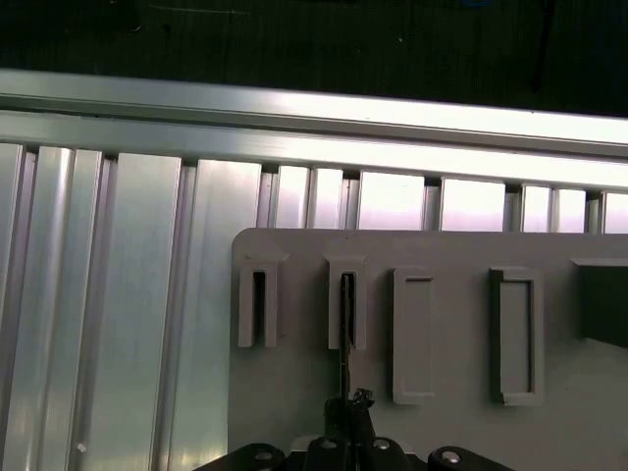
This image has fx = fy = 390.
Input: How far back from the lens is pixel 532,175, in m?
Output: About 0.189 metres from the camera.
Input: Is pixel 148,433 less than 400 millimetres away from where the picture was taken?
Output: Yes.
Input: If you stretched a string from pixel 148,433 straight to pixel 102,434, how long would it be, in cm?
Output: Best guess: 2.2 centimetres.
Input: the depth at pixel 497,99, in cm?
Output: The depth is 100.2 centimetres.
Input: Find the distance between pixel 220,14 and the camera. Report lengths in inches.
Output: The camera is 39.4 inches from pixel 220,14.
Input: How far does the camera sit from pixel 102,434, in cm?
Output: Approximately 18.4 centimetres.
